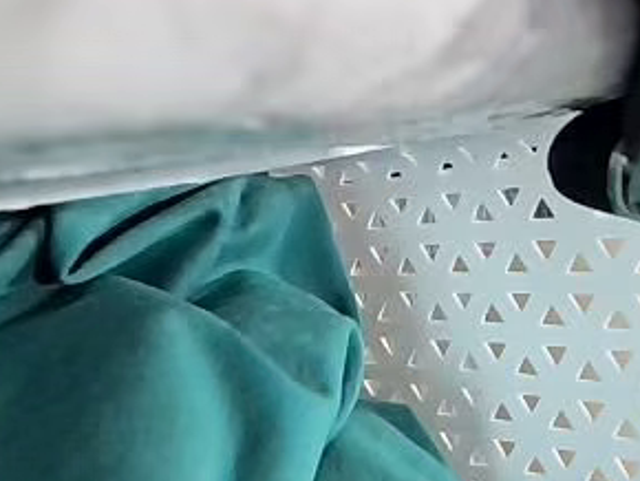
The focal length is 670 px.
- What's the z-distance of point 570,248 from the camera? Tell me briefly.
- The camera sees point 570,248 at a depth of 15.8 centimeters.
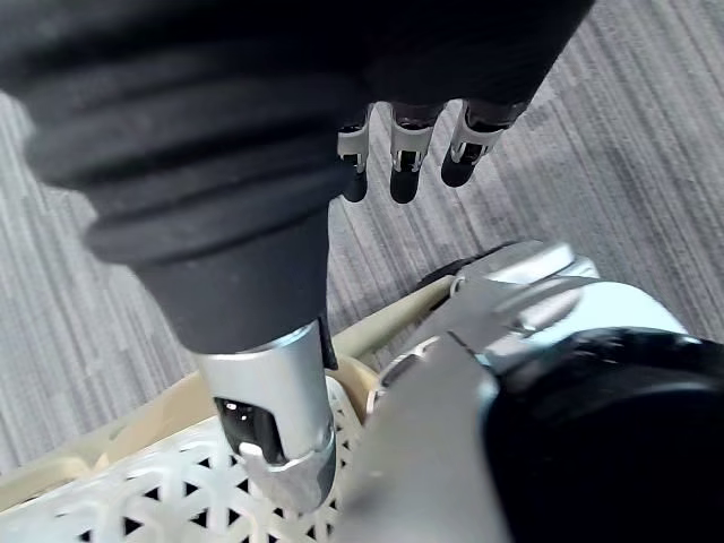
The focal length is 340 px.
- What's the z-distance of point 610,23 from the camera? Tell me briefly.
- The camera sees point 610,23 at a depth of 46.8 centimeters.
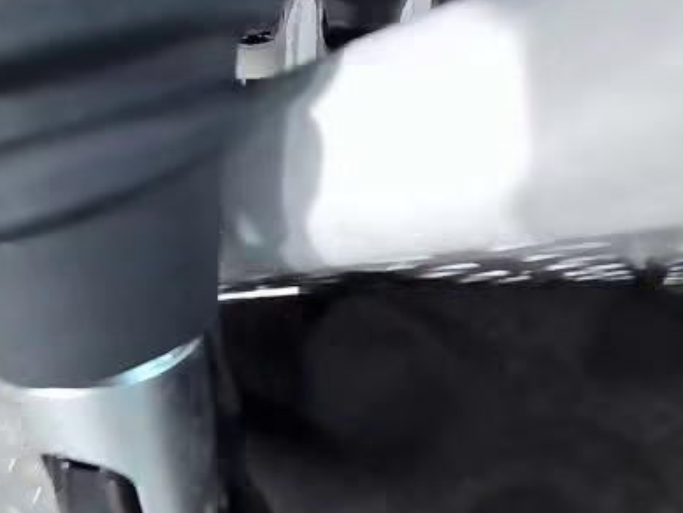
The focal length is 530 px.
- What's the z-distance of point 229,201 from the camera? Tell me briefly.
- The camera sees point 229,201 at a depth of 7.0 centimeters.
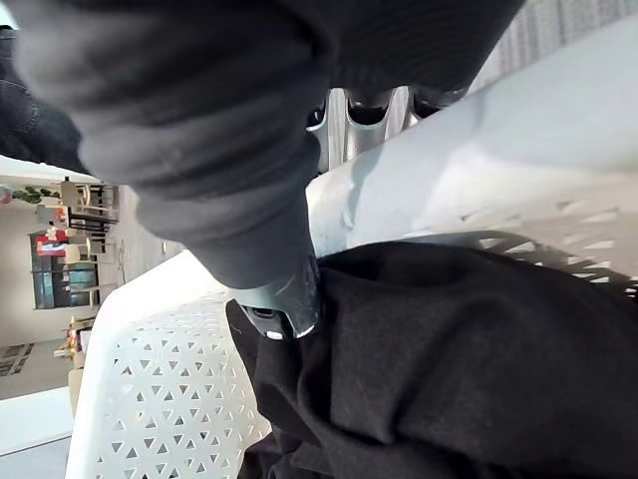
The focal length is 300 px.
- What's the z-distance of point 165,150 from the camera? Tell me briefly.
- The camera sees point 165,150 at a depth of 4.5 centimeters.
